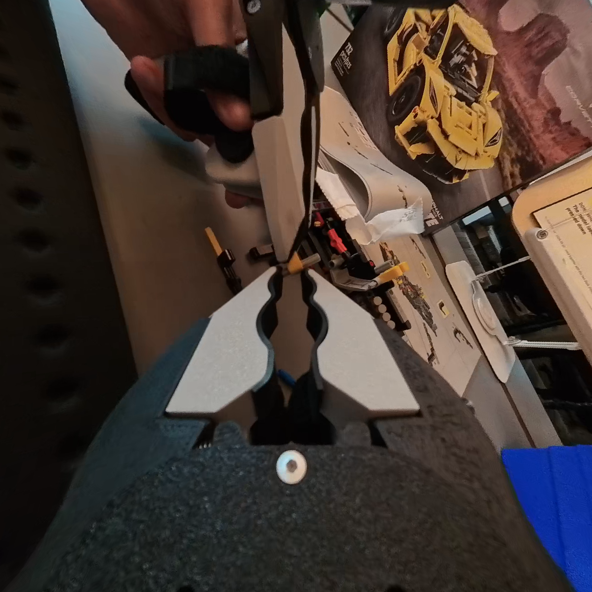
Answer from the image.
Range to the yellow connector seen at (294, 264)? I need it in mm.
136 mm.
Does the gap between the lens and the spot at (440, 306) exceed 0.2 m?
Yes.
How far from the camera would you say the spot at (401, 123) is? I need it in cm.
42.5 cm.
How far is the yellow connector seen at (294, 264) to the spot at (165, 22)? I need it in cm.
14.8 cm.
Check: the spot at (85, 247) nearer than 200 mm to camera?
Yes.
